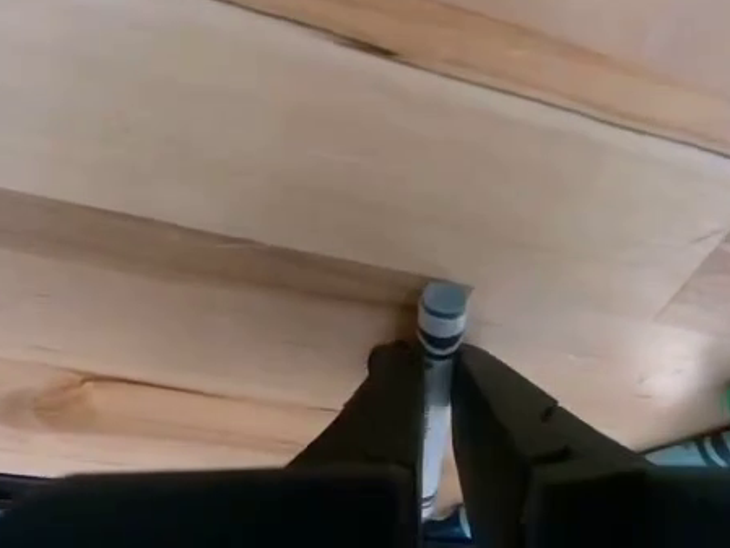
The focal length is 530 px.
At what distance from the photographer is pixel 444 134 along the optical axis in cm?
7.1

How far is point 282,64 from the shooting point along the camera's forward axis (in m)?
0.065

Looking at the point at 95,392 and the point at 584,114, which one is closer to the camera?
the point at 584,114

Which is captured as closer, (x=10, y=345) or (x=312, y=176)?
(x=312, y=176)

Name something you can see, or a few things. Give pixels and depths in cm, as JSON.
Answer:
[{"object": "worktop", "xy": [191, 171], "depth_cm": 7.4}, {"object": "grey crayon", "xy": [438, 339], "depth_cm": 9.3}]

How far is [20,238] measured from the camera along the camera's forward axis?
3.21 inches

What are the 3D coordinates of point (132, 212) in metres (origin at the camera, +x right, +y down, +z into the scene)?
(-0.034, -0.009, 0.078)

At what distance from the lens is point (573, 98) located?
6.6 centimetres

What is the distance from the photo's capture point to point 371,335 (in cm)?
9.7

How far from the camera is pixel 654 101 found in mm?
66

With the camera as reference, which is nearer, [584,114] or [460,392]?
[584,114]

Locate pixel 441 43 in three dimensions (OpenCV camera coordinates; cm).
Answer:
(0.9, -2.8, 6.2)

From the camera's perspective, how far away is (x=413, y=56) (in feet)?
0.212

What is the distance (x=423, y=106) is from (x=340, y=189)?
1.7 centimetres

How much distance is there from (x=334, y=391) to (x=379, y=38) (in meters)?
0.069

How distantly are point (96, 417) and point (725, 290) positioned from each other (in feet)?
0.399

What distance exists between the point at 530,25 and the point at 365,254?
0.040m

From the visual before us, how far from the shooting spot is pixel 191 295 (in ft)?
0.293
